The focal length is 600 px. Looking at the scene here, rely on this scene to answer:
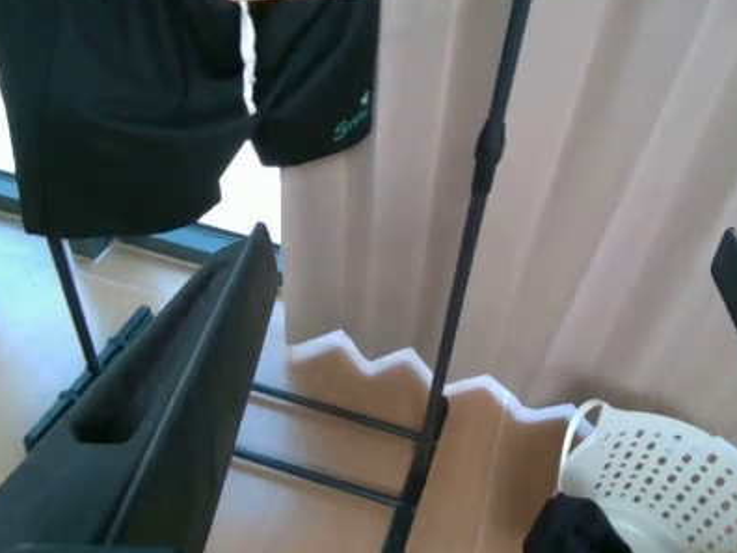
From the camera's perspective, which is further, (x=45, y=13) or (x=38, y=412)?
(x=38, y=412)

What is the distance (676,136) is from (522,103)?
0.247 meters

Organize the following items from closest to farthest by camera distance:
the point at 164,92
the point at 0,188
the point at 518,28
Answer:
1. the point at 518,28
2. the point at 164,92
3. the point at 0,188

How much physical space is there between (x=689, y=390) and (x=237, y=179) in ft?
3.965

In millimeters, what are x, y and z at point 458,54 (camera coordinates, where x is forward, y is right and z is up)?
(976, 149, 363)

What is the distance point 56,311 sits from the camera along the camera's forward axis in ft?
5.210

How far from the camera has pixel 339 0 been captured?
821 mm

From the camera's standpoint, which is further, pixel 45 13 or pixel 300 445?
pixel 300 445

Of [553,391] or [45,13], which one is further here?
[553,391]

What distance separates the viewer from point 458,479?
1.296m

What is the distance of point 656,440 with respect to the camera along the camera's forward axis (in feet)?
3.520

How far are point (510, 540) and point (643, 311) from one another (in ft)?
1.771

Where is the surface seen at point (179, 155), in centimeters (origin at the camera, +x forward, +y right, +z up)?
(79.7, -23.4, 15.2)

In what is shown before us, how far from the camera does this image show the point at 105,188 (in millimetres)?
810

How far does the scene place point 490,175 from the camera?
2.448 feet

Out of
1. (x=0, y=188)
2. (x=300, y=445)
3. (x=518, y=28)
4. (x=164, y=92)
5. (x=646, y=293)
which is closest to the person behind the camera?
(x=518, y=28)

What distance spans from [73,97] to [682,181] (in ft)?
2.847

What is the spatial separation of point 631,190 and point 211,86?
0.659 m

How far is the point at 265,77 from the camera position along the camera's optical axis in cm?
81.8

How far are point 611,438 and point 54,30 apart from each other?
3.374ft

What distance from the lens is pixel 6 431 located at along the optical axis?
1344mm

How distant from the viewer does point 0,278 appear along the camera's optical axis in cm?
165.6

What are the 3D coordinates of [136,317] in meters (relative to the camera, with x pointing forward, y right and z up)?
(1.537, -0.549, -0.099)
